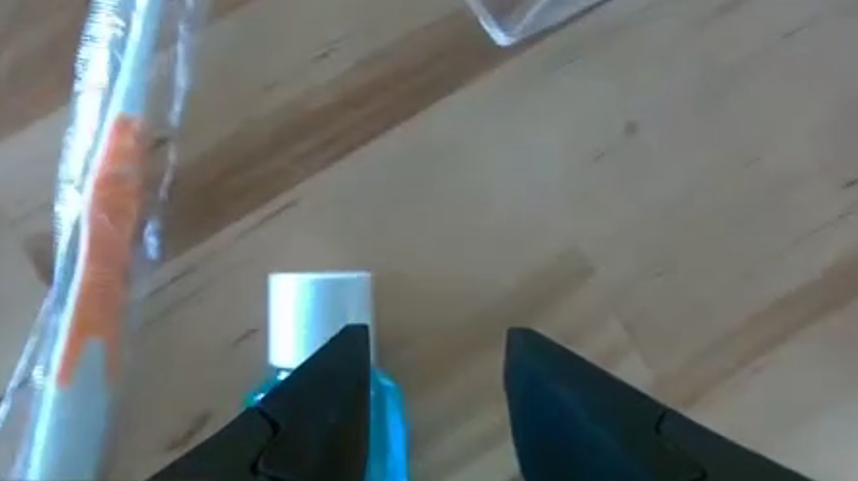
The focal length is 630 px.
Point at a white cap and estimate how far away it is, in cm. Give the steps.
Position in the image: (318, 314)
Edges: (266, 321), (373, 321)
Size in the image = 373 − 266 = 107 px
Physical size ≈ 2.5 cm
Distance from the camera = focal length × physical size / size in the image = 630 × 2.5 / 107 = 14.7 cm
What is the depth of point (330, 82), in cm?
14.9
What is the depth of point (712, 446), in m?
0.06
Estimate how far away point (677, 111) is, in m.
0.16
